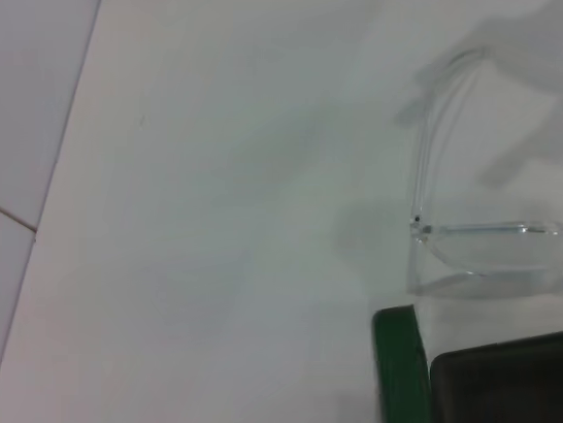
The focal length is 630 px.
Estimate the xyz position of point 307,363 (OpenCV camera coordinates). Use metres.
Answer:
(0.013, 0.078, 0.322)

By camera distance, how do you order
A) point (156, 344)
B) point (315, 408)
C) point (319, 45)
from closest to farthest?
point (315, 408)
point (156, 344)
point (319, 45)

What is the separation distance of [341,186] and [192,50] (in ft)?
0.663

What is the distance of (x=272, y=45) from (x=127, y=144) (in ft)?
0.432

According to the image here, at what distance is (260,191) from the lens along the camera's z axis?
1.291 ft

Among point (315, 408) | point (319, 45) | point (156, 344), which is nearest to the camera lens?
point (315, 408)

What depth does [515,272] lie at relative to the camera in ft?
0.968

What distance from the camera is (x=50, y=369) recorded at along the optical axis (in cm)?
40.0

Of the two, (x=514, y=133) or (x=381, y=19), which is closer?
(x=514, y=133)

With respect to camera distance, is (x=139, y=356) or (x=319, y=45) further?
(x=319, y=45)

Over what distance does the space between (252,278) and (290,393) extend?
0.241ft

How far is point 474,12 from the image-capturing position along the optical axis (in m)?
0.385

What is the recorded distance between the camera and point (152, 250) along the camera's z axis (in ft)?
1.349

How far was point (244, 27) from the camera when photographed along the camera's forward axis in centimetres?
48.1

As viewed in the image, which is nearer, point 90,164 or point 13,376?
point 13,376

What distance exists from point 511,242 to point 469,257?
21mm

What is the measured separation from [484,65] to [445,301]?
0.145m

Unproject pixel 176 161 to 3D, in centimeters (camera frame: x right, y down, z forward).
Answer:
(-7.3, -3.5, 44.3)

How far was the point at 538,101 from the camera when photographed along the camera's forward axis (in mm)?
334

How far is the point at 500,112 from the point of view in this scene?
341 millimetres

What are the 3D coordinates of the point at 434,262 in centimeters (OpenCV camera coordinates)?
(7.7, 2.6, 31.6)

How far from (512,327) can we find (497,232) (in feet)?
0.161

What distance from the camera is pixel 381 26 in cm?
41.6
